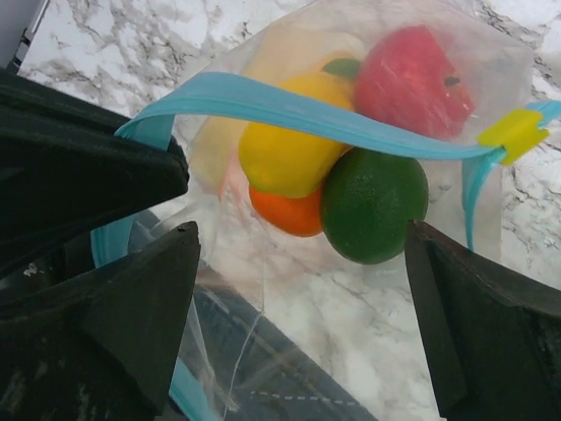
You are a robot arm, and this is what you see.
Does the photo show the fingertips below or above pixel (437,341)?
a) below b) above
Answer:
b
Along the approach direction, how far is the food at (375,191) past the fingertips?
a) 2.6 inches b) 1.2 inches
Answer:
a
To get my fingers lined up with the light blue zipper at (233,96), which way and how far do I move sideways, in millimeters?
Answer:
left 13 millimeters
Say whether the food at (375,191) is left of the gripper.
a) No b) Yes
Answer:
a
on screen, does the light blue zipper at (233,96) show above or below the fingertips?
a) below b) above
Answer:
b
